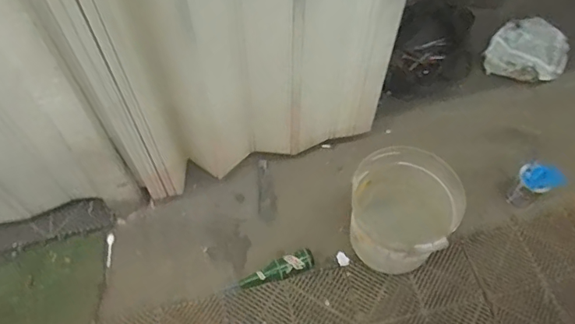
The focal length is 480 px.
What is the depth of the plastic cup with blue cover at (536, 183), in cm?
163.8
